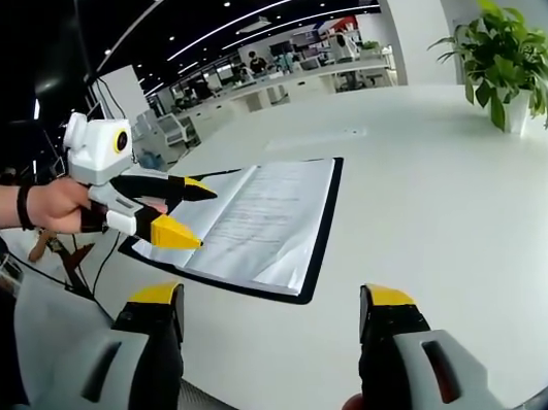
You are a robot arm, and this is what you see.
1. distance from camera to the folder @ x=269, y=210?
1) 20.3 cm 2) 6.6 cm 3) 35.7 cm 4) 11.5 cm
3
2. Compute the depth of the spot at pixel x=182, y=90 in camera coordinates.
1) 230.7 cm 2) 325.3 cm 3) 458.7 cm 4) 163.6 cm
3
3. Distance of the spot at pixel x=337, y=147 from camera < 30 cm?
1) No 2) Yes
1
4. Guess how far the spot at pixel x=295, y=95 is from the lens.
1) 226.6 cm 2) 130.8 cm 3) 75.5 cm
1
